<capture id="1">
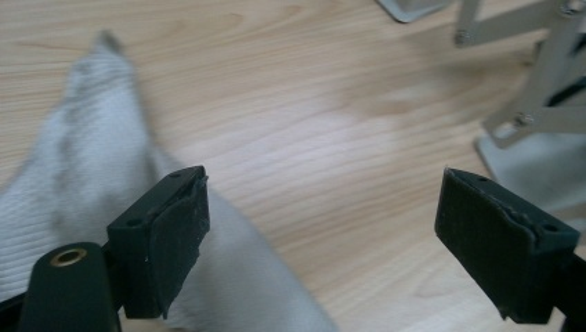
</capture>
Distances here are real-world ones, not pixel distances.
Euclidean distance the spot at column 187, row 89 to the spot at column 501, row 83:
25.4 centimeters
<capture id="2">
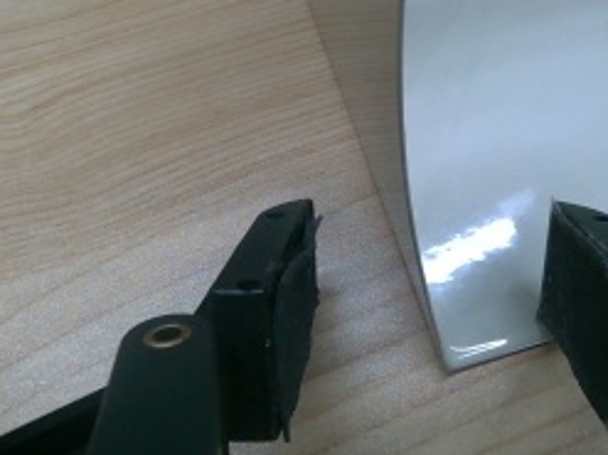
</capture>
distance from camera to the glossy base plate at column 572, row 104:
13.0 centimeters
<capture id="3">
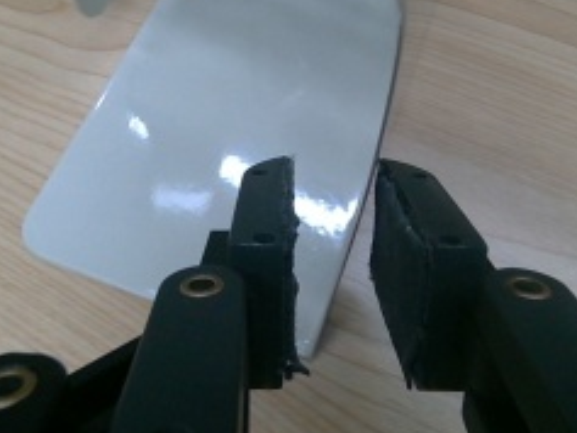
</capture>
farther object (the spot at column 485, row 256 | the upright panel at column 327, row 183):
the upright panel at column 327, row 183
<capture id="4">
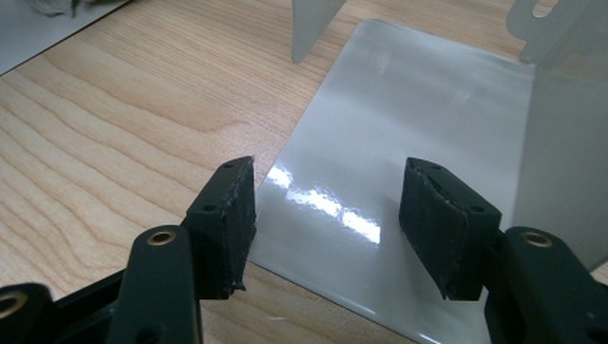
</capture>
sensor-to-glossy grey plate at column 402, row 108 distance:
13.5 centimeters
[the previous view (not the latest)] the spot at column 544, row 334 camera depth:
6.2 centimeters
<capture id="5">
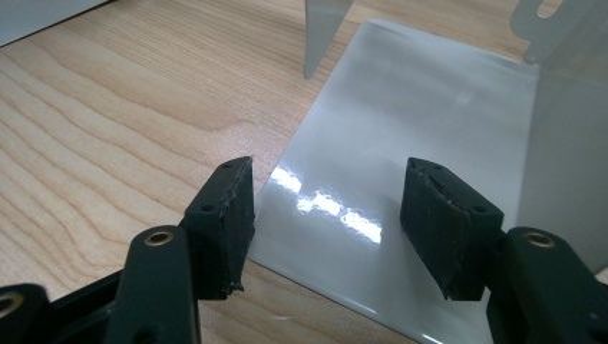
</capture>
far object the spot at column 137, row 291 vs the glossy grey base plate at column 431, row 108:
the glossy grey base plate at column 431, row 108
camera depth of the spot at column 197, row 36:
15.8 centimeters
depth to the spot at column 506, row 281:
6.0 centimeters
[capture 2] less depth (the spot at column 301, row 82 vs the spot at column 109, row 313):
the spot at column 109, row 313
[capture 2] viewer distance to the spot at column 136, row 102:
14.3 centimeters
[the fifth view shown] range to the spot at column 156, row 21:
16.4 centimeters
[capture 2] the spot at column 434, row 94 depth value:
13.6 centimeters
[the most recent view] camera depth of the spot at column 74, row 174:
11.8 centimeters
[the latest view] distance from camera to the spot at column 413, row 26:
16.3 centimeters
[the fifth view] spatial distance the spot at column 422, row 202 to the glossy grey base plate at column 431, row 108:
6.8 centimeters
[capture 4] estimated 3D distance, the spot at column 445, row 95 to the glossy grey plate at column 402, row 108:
2.2 centimeters
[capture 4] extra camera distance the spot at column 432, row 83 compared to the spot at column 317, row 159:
2.0 centimeters
